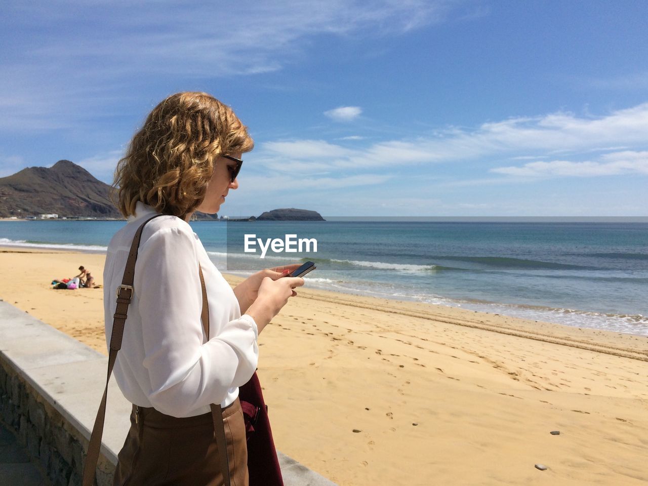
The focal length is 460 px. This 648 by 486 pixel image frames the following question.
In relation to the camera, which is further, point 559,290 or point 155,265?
point 559,290

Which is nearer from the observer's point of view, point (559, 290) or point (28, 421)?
point (28, 421)

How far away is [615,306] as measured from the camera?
15.4 m

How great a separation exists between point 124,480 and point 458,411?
3.95 m

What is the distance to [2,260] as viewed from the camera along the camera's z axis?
20.6 m

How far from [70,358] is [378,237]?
69.8m

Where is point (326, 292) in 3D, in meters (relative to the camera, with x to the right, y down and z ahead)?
(0.08, 1.76, 16.48)

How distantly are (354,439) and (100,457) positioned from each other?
6.72 ft

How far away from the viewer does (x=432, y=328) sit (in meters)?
10.4

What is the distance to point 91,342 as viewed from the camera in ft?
20.6

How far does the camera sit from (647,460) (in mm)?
3863

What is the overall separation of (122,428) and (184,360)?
1580 millimetres

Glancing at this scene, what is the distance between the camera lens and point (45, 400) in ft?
9.18

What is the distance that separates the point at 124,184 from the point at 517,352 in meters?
8.52

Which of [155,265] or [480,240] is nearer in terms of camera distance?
[155,265]

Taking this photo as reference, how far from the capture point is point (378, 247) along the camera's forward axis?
49.5 meters

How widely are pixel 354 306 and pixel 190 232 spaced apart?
12.3 meters

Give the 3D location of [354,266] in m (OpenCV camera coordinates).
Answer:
(1.85, 1.44, 28.33)

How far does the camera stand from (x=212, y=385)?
110 cm

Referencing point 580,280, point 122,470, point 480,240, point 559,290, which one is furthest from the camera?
point 480,240

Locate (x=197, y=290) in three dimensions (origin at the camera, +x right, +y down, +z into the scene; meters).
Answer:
(-0.30, 0.11, 1.08)

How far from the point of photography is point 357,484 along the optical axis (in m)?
3.00

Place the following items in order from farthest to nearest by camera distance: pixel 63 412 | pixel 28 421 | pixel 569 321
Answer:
pixel 569 321, pixel 28 421, pixel 63 412
